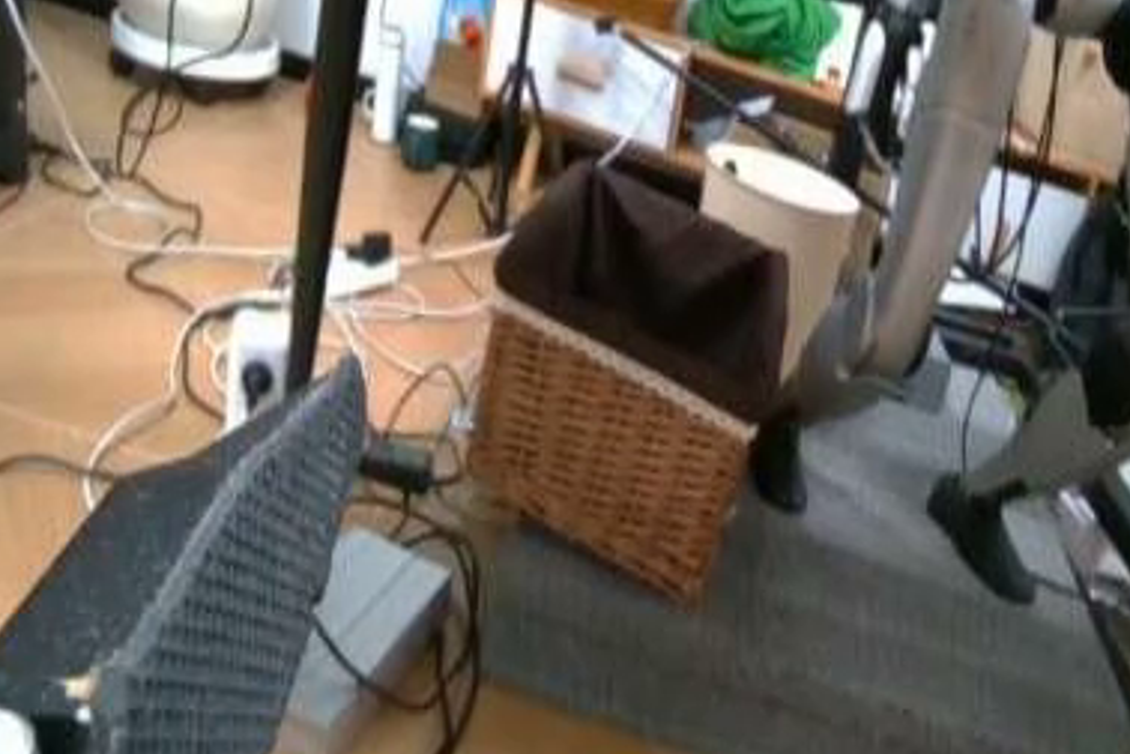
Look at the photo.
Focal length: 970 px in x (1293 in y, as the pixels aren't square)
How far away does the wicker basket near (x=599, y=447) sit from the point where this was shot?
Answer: 107.2 centimeters
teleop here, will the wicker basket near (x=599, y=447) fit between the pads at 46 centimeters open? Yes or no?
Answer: yes
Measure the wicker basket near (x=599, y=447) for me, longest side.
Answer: 28.9 centimeters
